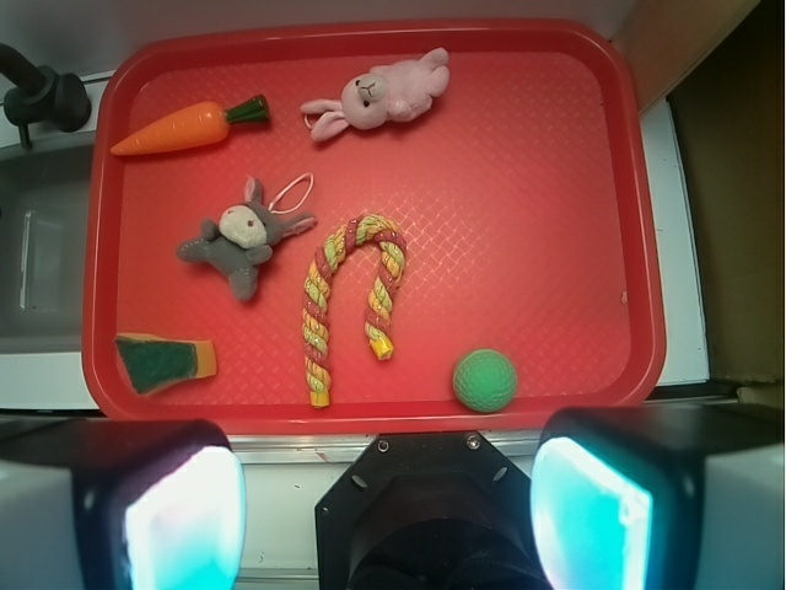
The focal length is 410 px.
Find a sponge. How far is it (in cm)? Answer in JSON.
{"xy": [163, 363], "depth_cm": 26.3}
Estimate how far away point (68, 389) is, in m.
0.300
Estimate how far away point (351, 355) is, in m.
0.286
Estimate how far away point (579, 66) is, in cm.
30.1
